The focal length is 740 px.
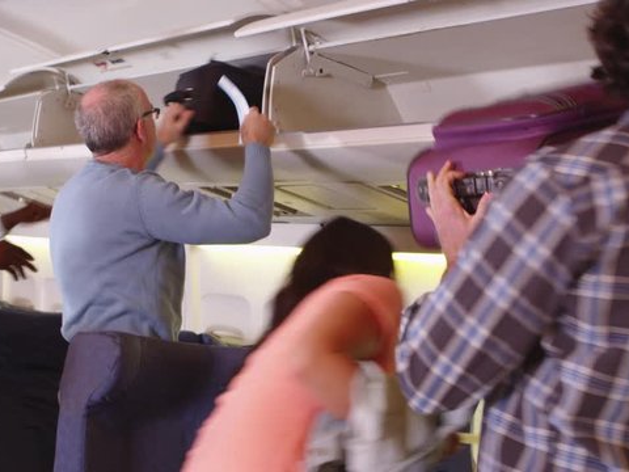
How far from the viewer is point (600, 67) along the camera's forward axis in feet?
3.16

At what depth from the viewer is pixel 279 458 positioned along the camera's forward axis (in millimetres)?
1047

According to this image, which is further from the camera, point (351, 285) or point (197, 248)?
point (197, 248)

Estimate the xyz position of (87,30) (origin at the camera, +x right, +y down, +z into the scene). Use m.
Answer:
(-0.88, -0.80, 2.85)

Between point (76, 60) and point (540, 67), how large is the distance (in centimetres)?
147

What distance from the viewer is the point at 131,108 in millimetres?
1925

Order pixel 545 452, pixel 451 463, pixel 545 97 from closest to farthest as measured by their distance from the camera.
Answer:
1. pixel 545 452
2. pixel 545 97
3. pixel 451 463

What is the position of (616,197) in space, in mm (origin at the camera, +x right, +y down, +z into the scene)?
(325, -42, 815)

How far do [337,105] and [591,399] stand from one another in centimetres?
135

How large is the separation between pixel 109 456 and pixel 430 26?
1.17 metres

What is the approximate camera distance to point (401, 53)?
198 cm

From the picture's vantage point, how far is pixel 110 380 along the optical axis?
133cm

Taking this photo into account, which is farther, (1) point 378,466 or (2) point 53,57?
(2) point 53,57

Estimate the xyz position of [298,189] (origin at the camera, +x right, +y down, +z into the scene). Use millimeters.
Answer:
(-49, -137, 2183)

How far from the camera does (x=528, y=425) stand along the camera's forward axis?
94 centimetres

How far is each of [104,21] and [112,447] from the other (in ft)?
5.97

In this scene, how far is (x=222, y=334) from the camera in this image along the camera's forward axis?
301 cm

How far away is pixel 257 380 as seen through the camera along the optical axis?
3.45 feet

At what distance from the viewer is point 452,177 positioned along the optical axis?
4.05 feet

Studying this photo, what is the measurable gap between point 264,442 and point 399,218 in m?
1.41

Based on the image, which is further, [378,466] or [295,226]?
[295,226]

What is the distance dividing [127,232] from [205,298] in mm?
1302

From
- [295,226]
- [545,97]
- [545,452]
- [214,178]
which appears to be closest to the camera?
[545,452]
